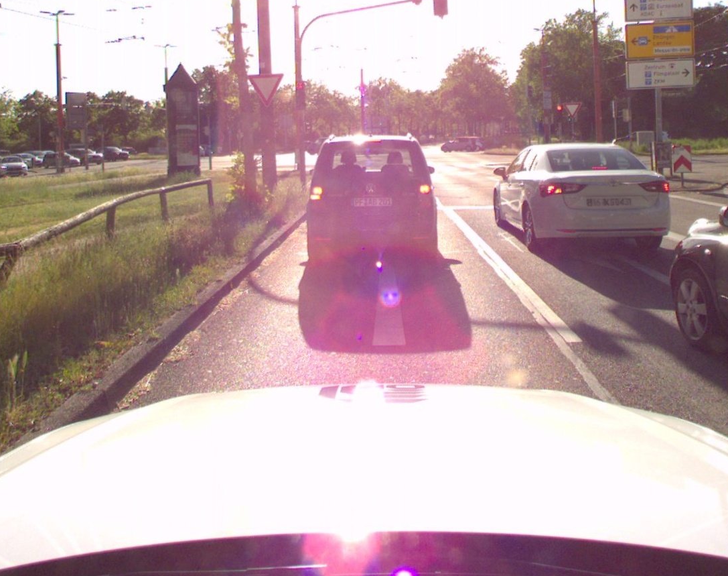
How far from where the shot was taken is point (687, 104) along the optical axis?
63.4m

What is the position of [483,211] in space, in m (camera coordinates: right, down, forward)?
(2.52, -1.58, 13.72)

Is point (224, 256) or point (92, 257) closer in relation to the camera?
point (92, 257)

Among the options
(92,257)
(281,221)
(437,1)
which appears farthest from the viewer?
(437,1)

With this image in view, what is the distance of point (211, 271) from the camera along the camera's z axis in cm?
713

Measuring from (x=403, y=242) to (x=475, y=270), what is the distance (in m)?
1.11

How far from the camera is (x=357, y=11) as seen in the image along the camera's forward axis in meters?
16.6

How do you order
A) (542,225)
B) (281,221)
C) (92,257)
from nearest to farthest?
(92,257) → (542,225) → (281,221)

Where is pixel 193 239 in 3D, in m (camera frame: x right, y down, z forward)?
(-2.19, -0.62, 8.40)

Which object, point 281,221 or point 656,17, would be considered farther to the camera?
point 656,17

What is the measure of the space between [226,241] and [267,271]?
146 cm

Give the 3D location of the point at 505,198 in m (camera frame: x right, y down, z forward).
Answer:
(2.35, -1.45, 10.77)

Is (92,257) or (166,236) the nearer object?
(92,257)

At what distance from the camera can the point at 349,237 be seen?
320 inches

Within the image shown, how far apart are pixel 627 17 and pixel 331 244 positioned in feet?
57.4

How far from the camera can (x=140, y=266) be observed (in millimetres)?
6930

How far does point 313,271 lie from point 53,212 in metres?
8.88

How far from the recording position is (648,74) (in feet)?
69.3

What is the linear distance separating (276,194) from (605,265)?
7.91 m

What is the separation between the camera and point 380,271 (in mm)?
7810

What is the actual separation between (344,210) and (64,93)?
51.8 meters

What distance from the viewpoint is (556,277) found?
7.33 meters

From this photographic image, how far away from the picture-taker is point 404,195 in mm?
8045
